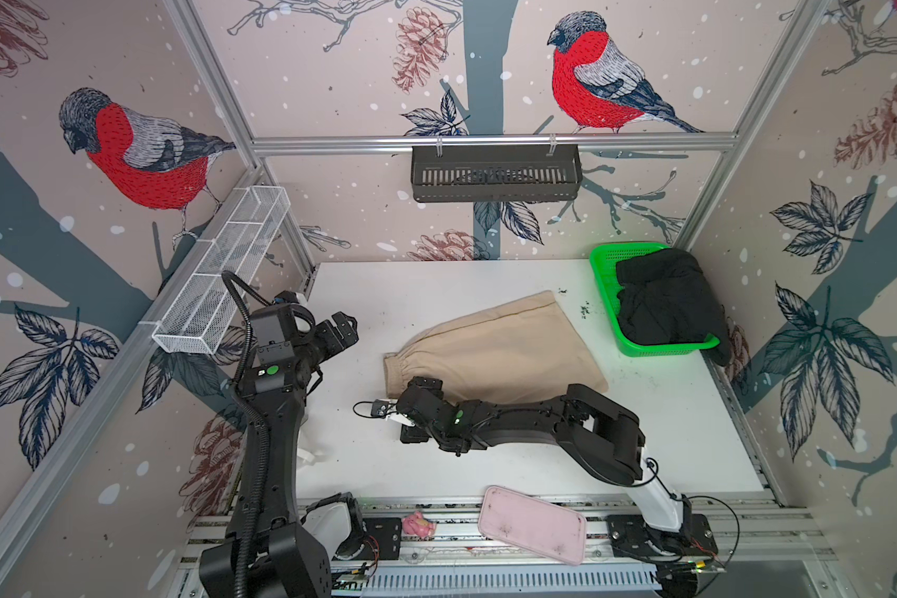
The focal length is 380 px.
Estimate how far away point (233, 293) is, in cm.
57.1
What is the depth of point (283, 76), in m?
0.846
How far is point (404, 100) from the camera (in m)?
0.894
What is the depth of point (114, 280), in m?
0.621
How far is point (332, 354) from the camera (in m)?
0.705
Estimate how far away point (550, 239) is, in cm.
120.6
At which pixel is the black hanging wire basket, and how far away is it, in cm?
(456, 173), 95.3 cm
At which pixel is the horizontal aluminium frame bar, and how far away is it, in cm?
(421, 144), 92.7 cm
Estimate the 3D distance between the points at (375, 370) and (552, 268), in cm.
63.7
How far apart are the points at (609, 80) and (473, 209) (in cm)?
46.3
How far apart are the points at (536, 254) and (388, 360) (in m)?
0.586
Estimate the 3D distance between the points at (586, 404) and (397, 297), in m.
0.737
